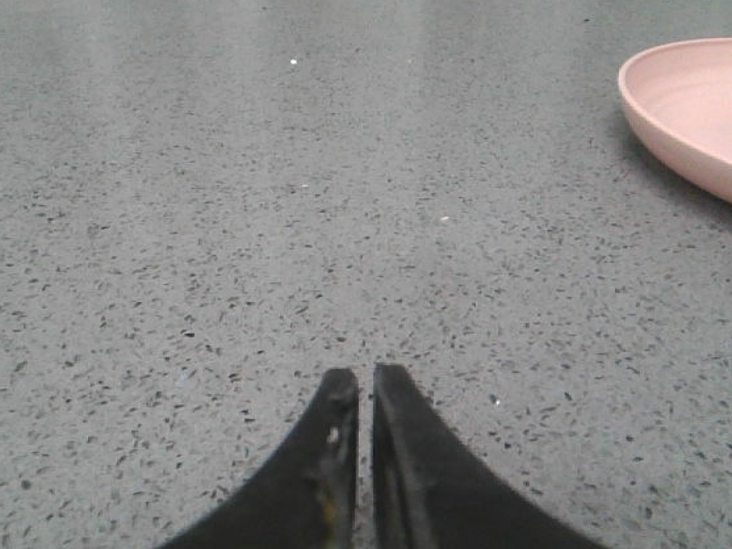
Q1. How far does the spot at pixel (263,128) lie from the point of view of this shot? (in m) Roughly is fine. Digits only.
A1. 0.33

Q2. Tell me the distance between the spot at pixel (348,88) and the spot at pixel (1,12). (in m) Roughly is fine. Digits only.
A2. 0.31

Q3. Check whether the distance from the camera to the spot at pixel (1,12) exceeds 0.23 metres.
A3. Yes

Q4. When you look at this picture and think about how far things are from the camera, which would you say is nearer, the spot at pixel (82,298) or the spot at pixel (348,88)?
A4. spot at pixel (82,298)

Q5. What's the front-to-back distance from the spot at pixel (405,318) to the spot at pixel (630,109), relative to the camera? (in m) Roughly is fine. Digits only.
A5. 0.08

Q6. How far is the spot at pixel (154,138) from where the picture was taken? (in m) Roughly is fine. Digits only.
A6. 0.31

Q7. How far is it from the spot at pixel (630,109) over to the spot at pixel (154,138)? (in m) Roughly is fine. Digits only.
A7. 0.22

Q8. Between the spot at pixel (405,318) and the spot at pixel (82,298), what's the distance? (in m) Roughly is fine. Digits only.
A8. 0.11

